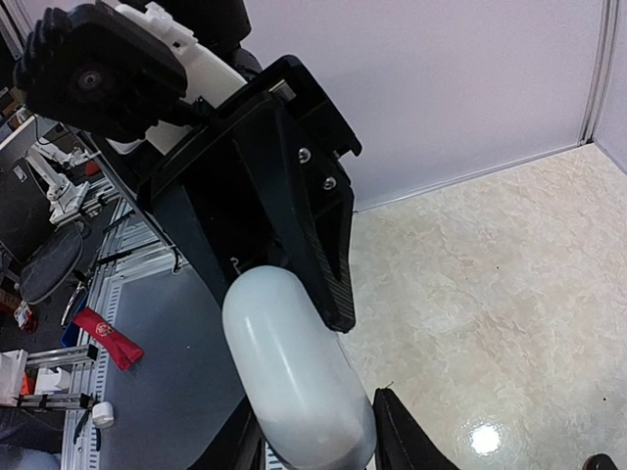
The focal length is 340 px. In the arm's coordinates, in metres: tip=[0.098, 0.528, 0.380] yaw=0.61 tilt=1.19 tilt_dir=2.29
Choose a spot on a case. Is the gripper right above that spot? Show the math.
Case: pixel (294, 372)
Spot straight below the gripper: (318, 406)
Error right in the picture ≈ 0.002 m
Error up in the picture ≈ 0.001 m
Picture right, in the arm's axes = (cos(yaw), sin(yaw)) = (cos(0.61), sin(0.61)) = (0.820, 0.573)
Picture up, in the arm's axes = (-sin(yaw), cos(yaw)) = (-0.573, 0.820)
Move = error right * picture right + error up * picture up = 0.002 * (0.820, 0.573) + 0.001 * (-0.573, 0.820) = (0.001, 0.002) m
Goal = tip + move = (0.098, 0.528) + (0.001, 0.002) = (0.099, 0.530) m
Distance to move = sqrt(0.001^2 + 0.002^2) = 0.002 m
Lined up (within 0.02 m)? 0.002 < 0.02, so yes
